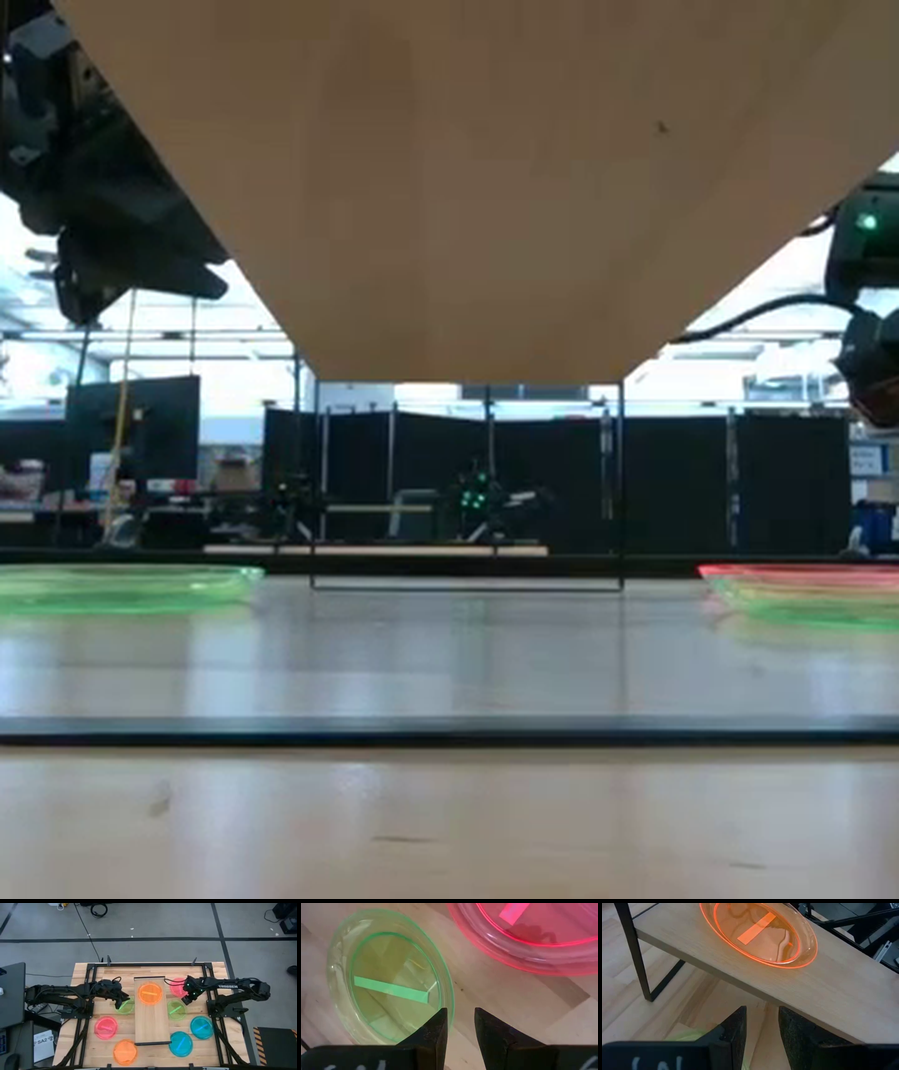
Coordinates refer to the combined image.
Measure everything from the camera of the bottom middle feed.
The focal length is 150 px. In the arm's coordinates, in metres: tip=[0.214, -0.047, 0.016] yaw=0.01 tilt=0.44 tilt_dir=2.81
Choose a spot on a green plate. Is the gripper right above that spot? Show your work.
Green plate: at (389, 1003)
Spot straight below the gripper: (472, 1002)
Error right in the picture ~ -0.095 m
Error up in the picture ~ -0.012 m
Picture right, in the arm's axes = (cos(yaw), sin(yaw)) = (cos(0.01), sin(0.01)) = (1.000, 0.010)
Picture up, in the arm's axes = (-sin(yaw), cos(yaw)) = (-0.010, 1.000)
Move = error right * picture right + error up * picture up = -0.095 * (1.000, 0.010) + (-0.012) * (-0.010, 1.000) = (-0.095, -0.013) m
Target = tip + move = (0.214, -0.047) + (-0.095, -0.013) = (0.119, -0.060) m
Length of the move = sqrt((-0.095)**2 + (-0.013)**2) = 0.096 m
Lined up (within 0.02 m)? 0.096 >= 0.02, so no
